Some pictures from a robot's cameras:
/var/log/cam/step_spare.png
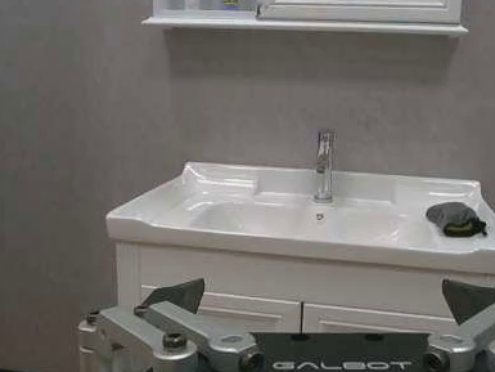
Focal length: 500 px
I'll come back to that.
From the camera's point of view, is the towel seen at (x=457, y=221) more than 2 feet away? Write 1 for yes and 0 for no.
1
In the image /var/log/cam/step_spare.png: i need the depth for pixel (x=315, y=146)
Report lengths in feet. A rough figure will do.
4
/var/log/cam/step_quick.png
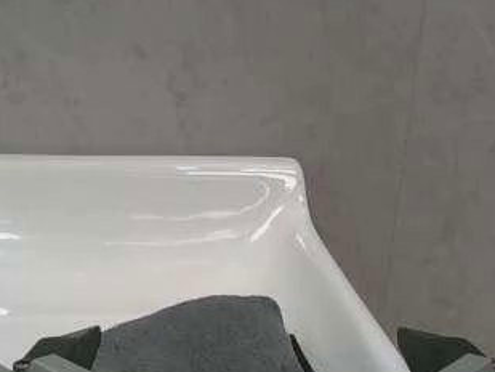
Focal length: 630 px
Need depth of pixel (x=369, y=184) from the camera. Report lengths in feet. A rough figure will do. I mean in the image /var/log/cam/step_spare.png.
4
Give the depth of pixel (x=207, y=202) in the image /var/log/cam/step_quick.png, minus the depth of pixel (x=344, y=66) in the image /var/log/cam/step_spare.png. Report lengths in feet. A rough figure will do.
-3
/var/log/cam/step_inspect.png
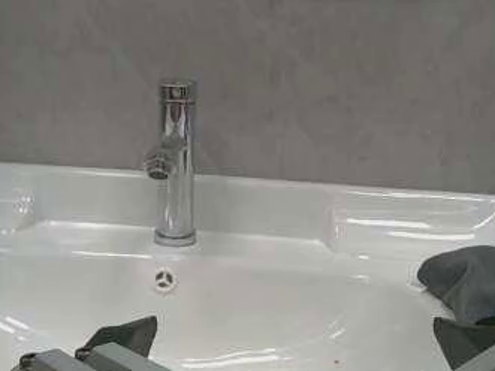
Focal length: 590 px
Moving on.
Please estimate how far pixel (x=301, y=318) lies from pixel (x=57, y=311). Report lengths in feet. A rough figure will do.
1
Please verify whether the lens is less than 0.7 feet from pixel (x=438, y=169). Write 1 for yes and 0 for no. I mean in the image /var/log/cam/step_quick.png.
0
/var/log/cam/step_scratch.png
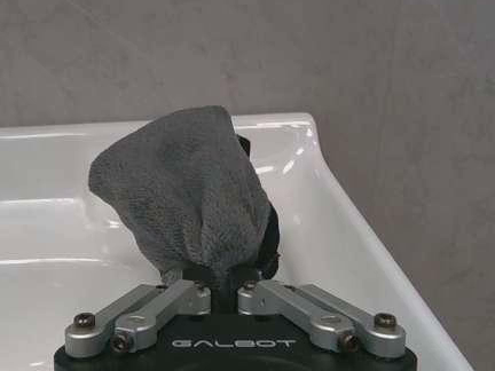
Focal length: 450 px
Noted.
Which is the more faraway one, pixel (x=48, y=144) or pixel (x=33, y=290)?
pixel (x=48, y=144)
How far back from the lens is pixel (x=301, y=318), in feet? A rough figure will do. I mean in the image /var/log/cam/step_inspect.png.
2
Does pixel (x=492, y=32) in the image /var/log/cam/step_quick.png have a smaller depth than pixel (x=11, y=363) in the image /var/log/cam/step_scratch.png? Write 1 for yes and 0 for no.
0
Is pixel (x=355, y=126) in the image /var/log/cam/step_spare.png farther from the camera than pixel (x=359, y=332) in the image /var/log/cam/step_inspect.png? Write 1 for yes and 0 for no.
1
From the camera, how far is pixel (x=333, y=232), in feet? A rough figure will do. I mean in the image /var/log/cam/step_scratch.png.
1
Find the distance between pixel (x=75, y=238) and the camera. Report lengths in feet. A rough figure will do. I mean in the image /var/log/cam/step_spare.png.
5
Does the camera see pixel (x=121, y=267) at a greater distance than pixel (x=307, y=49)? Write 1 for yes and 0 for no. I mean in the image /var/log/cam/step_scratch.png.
0
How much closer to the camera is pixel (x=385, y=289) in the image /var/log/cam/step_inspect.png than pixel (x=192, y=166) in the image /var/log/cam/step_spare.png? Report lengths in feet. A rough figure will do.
3
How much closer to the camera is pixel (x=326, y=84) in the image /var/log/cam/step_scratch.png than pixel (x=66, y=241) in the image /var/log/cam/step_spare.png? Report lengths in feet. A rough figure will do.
4
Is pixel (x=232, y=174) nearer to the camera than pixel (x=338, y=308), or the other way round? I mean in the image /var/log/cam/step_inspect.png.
pixel (x=338, y=308)
